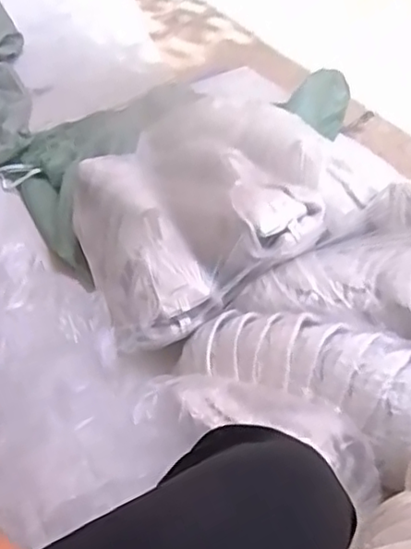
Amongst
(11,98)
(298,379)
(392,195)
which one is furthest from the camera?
(11,98)

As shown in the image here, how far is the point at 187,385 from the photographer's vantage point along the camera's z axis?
76.9cm

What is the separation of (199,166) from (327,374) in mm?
360

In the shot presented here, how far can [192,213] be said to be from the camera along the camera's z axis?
0.917 m

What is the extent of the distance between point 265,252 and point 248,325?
10.9 centimetres

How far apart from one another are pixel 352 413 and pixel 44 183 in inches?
29.29

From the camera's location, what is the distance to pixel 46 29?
161.3 centimetres

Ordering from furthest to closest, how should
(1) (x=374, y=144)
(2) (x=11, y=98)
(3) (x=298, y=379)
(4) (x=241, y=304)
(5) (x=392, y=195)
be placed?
(2) (x=11, y=98) > (1) (x=374, y=144) > (5) (x=392, y=195) > (4) (x=241, y=304) > (3) (x=298, y=379)

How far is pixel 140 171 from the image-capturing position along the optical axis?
971 mm

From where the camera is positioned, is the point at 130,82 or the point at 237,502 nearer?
the point at 237,502

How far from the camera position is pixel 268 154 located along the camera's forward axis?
0.983 m

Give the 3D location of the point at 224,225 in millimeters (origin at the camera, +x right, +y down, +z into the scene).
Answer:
(26, -66, 877)

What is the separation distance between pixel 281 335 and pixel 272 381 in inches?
2.37

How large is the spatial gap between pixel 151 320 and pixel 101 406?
132 millimetres

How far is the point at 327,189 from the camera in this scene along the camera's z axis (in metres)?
0.954

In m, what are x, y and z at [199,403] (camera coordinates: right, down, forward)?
(-0.008, 0.151, 0.748)

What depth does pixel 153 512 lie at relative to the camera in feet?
1.292

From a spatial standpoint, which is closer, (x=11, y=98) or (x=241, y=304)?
(x=241, y=304)

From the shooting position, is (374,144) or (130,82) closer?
(374,144)

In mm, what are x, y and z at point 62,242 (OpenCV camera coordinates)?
(-237, -53, 1050)

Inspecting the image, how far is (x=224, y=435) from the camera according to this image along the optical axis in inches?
18.97

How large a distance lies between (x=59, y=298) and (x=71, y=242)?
0.136 metres

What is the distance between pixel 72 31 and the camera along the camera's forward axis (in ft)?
5.317
